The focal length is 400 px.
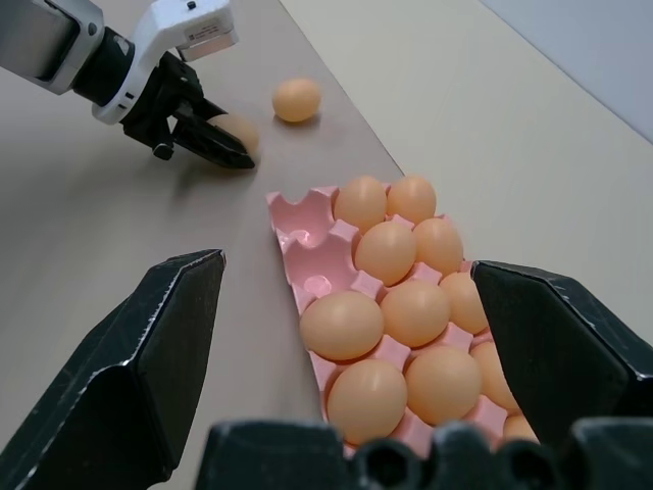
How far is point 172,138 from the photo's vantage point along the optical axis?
30.5 cm

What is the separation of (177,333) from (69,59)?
259mm

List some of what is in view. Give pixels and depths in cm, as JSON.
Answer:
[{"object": "eggs", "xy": [343, 325], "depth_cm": 21.1}, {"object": "carton", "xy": [307, 256], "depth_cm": 28.2}]

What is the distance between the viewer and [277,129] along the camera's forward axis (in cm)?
39.8

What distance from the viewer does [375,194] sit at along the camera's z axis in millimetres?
297

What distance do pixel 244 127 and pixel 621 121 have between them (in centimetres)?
54.2

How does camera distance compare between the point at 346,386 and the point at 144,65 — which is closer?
the point at 346,386

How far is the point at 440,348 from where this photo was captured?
0.219 meters

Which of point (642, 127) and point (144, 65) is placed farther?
point (642, 127)

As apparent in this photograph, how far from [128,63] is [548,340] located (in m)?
0.295

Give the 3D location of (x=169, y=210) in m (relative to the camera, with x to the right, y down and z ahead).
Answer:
(-0.117, -0.026, 0.308)

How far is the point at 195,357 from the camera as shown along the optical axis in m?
0.078

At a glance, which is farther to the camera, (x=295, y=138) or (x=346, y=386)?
(x=295, y=138)

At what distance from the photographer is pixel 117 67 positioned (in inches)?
10.44

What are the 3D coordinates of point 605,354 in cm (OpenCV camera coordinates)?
(4.3, 1.7, 6.0)

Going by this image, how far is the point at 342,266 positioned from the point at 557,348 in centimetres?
20.3

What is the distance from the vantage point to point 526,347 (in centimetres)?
7.9

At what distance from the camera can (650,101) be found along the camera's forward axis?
50.8 cm
